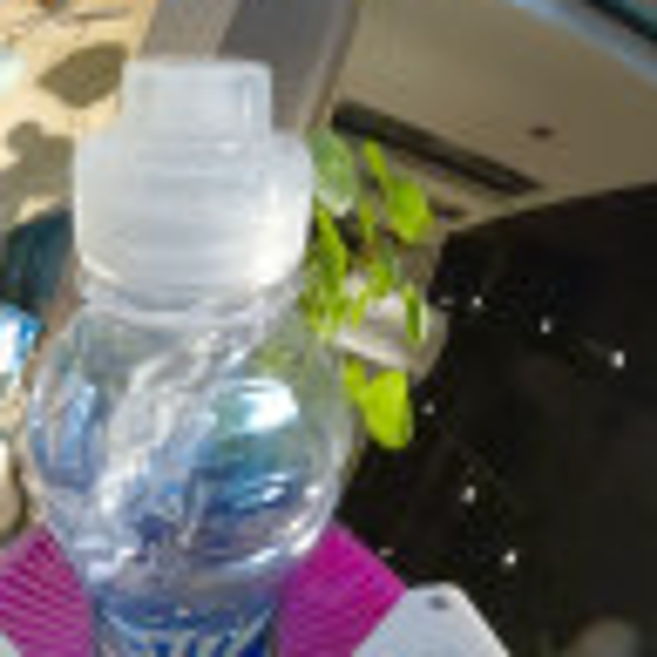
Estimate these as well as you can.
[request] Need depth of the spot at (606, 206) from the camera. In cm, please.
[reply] About 364.8 centimetres.
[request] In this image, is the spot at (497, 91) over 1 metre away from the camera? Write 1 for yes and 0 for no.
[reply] 1
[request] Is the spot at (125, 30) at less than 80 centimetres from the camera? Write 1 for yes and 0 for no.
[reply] 1
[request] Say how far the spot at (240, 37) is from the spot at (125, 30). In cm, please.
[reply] My estimate is 97.4 centimetres.
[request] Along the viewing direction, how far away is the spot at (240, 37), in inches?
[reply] 49.2 inches, roughly.
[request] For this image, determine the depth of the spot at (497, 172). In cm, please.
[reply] Approximately 399.8 centimetres.
